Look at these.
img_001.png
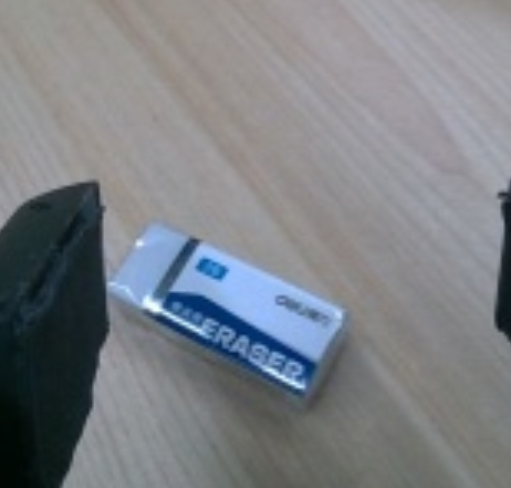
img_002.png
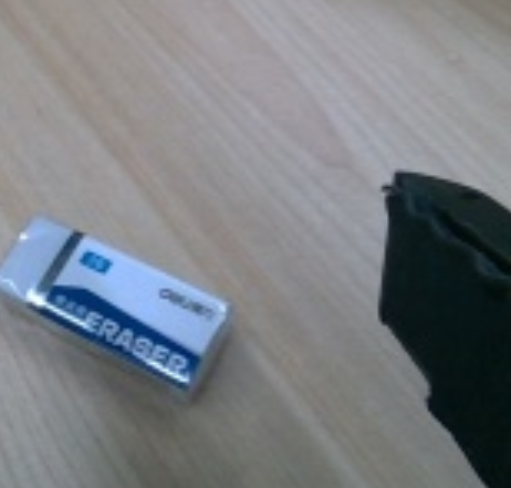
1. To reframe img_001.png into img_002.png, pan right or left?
right
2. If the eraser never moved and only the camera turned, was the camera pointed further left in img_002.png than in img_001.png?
no
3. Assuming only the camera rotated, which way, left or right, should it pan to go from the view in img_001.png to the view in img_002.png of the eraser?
right
